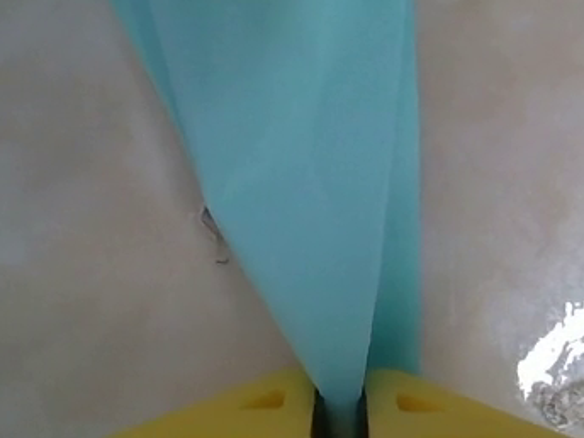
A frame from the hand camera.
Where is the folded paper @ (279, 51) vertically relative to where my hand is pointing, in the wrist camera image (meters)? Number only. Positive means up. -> 0.045
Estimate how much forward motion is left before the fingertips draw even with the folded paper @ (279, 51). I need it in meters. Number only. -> 0.019
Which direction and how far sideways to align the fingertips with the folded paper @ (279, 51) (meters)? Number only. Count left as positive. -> 0.009
